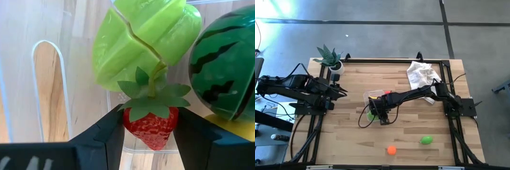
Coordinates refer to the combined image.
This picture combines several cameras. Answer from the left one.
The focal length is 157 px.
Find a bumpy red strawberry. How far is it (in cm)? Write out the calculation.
Pixel: (150, 126)
Opposite edges: (128, 81), (176, 124)
Size in pixels = sqrt((176 - 128)^2 + (124 - 81)^2) = 64 px
Actual size: about 3.6 cm
Depth = focal length * actual size / size in pixels = 157 * 3.6 / 64 = 8.8 cm
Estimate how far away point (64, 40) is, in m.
0.135
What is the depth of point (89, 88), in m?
0.135
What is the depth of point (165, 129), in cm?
8.4
